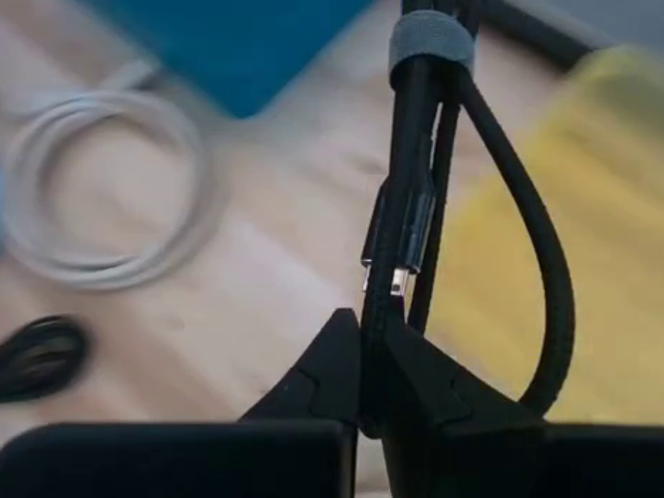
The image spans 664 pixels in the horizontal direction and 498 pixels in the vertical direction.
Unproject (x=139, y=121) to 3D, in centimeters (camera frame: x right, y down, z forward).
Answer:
(-13.8, -9.1, 32.5)

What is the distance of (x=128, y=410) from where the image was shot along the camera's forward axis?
0.270 metres

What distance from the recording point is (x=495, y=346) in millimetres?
278

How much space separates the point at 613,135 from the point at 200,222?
0.946ft

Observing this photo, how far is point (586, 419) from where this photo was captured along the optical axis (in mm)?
262

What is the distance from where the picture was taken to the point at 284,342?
0.281m

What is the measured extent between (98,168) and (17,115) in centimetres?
8.4

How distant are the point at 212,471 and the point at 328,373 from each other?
38 mm

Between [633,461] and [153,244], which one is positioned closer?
[633,461]

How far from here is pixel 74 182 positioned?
0.319m

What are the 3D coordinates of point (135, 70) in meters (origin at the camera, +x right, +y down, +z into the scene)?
(-0.144, -0.130, 0.331)

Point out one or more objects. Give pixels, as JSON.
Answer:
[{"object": "bundled black USB cable", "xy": [413, 206]}]

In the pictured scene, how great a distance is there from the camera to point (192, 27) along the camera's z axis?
35.7cm

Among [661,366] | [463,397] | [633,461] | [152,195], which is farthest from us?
[152,195]

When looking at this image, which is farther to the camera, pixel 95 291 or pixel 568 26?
pixel 568 26

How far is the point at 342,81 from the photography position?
341mm

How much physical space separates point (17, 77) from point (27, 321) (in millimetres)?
196

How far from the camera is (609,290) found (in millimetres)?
286
